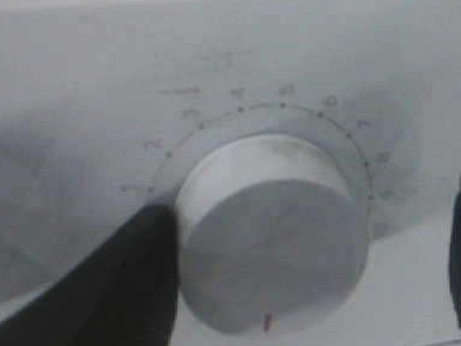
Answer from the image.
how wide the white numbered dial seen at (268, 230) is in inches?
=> around 1.4 inches
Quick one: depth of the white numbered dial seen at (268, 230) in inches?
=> around 4.3 inches
